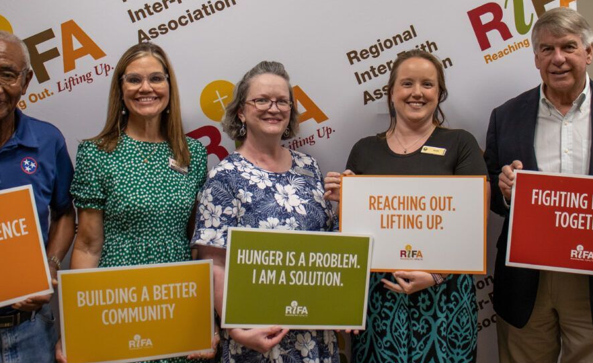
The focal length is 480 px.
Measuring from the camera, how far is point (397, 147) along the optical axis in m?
2.00

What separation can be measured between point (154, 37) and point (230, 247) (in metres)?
1.20

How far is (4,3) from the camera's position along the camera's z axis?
2161 millimetres

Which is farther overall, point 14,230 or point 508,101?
point 508,101

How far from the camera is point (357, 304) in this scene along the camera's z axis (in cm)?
175

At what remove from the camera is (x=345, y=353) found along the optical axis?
8.46 feet

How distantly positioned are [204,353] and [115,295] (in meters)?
0.38

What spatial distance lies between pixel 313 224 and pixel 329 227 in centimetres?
15

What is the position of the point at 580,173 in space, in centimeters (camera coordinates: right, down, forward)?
(116, -4, 200)

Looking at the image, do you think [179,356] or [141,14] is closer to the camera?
[179,356]

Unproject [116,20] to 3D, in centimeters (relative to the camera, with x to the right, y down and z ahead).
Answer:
(-85, -76, 224)

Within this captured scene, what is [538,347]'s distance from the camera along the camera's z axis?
2.15 meters

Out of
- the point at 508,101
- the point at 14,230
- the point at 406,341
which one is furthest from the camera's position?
the point at 508,101

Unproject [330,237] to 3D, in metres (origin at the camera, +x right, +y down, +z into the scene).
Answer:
(0.12, 0.19, 1.70)

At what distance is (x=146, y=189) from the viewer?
5.78 ft

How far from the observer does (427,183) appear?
1.78 metres

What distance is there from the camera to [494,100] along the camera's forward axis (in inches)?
101

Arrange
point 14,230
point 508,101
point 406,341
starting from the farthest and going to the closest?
1. point 508,101
2. point 406,341
3. point 14,230

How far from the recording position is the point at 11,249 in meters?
1.57

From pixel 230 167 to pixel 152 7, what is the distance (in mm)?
991

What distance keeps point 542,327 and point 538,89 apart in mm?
1030

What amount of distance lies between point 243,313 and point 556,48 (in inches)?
63.7

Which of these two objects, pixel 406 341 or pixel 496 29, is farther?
pixel 496 29
